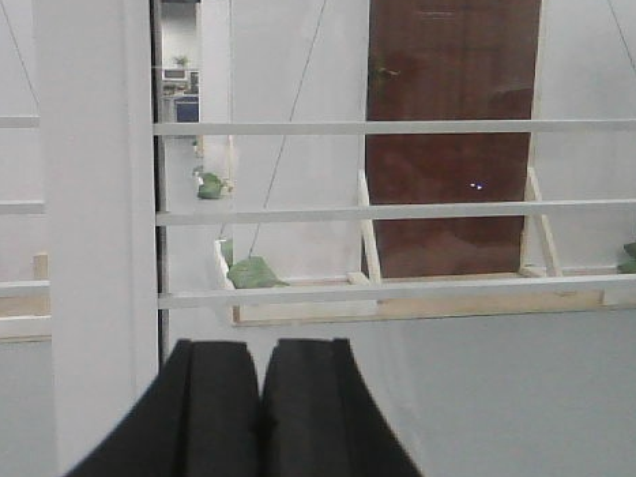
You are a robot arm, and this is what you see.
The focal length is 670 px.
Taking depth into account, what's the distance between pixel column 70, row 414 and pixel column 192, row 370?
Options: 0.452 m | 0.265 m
0.452 m
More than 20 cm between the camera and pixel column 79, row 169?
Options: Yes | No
Yes
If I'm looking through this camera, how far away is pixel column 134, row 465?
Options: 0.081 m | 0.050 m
0.081 m
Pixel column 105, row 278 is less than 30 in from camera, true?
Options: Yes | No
Yes
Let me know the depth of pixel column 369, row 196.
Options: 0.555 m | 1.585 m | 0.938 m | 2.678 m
0.555 m
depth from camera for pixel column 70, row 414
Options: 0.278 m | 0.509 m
0.509 m
